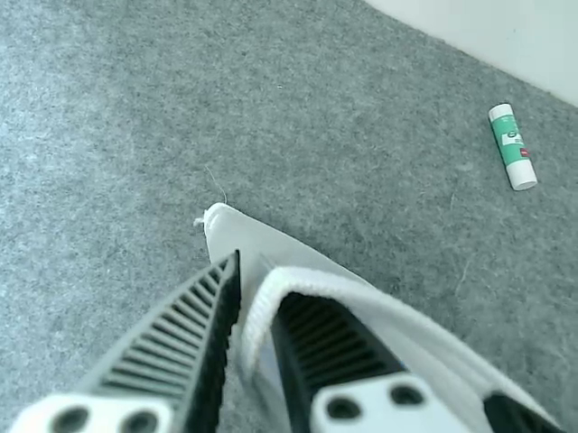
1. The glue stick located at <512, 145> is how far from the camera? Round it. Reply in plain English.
From the lens, the glue stick located at <512, 145> is about 40 cm away.
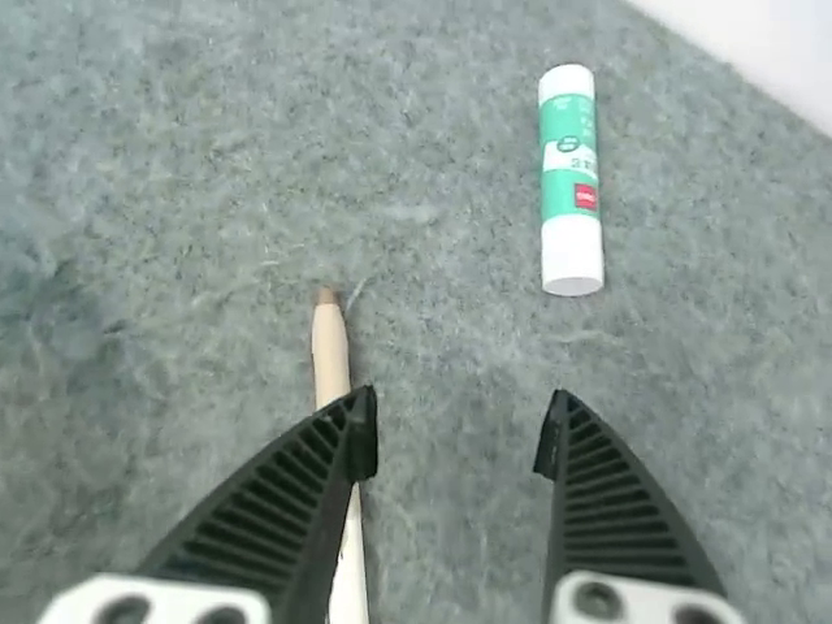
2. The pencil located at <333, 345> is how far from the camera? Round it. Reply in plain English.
From the lens, the pencil located at <333, 345> is about 18 cm away.
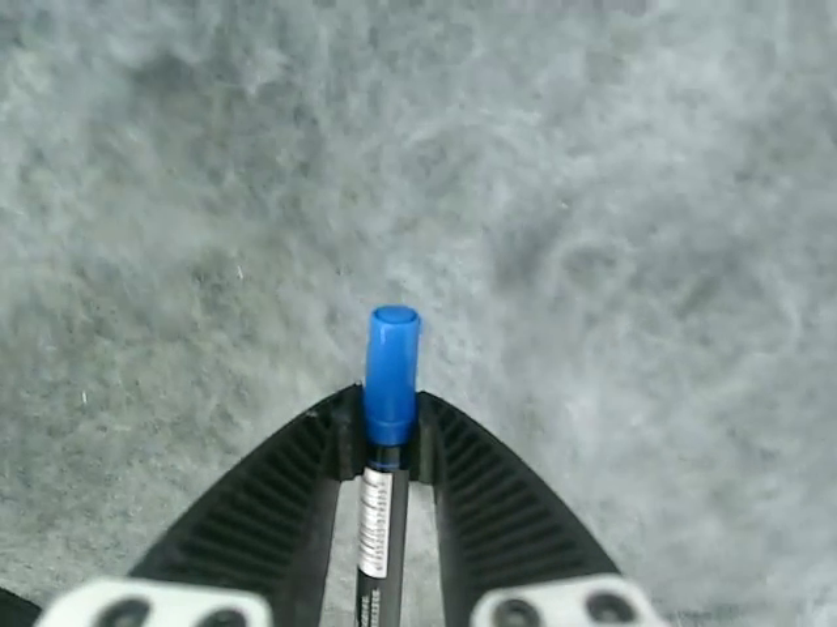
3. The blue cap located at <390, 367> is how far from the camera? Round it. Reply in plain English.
From the lens, the blue cap located at <390, 367> is about 12 cm away.
